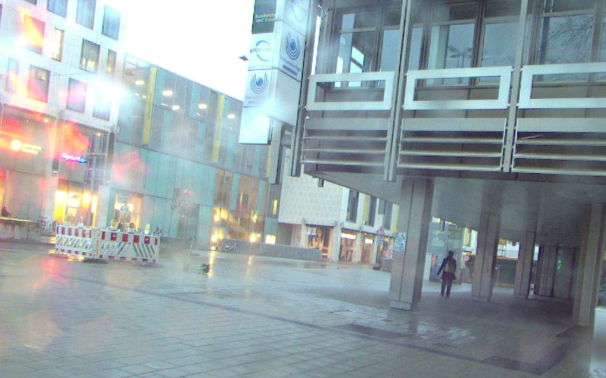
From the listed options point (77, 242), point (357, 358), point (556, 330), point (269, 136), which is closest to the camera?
point (357, 358)

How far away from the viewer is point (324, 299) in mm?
14576

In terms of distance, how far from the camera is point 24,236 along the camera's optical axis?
26.4 metres

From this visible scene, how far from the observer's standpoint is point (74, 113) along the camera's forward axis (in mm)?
52223

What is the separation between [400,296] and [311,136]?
4336 mm

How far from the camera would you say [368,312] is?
1303 cm

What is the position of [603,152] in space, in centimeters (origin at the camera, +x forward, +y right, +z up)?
(1169, 606, 71)

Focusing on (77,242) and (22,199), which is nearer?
(77,242)

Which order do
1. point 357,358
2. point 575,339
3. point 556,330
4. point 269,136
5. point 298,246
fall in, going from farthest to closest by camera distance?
point 298,246
point 269,136
point 556,330
point 575,339
point 357,358

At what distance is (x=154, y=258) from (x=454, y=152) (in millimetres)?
12183

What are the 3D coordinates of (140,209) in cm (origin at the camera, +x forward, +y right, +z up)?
(2048, -551, -70)

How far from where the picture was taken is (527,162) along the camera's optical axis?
12.4 m

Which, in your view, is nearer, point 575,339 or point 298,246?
point 575,339

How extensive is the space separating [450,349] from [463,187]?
20.3 feet

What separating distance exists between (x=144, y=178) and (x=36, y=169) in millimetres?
36860

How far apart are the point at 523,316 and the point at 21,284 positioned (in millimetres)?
12084

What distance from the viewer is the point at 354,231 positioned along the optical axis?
3050 inches

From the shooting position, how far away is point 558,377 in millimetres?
7750

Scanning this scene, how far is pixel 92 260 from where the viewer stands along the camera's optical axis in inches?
758

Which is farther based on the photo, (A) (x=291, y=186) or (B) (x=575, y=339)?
(A) (x=291, y=186)

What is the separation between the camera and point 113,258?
19.8 metres

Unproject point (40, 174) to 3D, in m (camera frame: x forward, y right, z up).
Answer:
(53.27, -22.88, 1.11)

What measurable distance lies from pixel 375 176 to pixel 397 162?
1960mm
